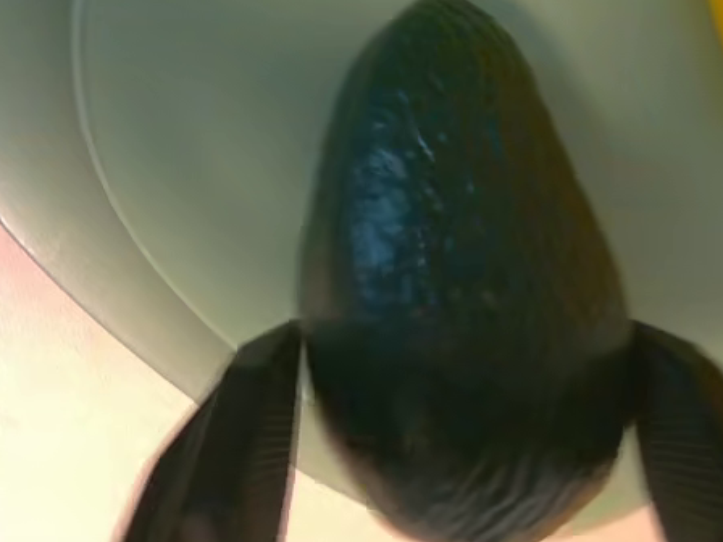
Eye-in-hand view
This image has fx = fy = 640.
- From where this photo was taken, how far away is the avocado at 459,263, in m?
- 0.095 m
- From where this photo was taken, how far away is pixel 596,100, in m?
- 0.130 m
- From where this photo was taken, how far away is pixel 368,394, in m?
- 0.103 m
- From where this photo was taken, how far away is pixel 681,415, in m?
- 0.092 m
